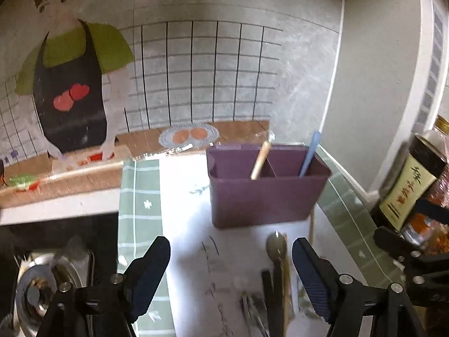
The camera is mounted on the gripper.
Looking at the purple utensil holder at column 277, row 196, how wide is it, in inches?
4.4 inches.
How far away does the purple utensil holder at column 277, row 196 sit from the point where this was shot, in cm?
28.1 centimetres.
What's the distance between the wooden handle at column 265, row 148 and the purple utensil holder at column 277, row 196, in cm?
8.1 centimetres.
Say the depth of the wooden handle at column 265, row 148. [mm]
305 millimetres.
